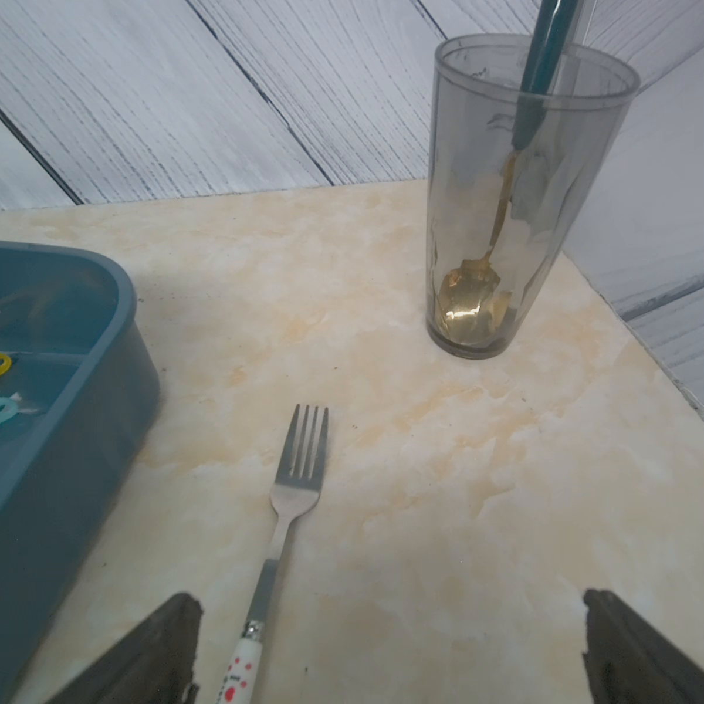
Sweeping your eyes across from the right edge, would the tumbler @ (511, 213) be seen after or before the midpoint? Format: JSON Answer: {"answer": "before"}
If the arm must grab whichever item is horizontally nearer the left edge of the image, which does it take, the fork @ (297, 487) or the tumbler @ (511, 213)? Format: JSON Answer: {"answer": "the fork"}
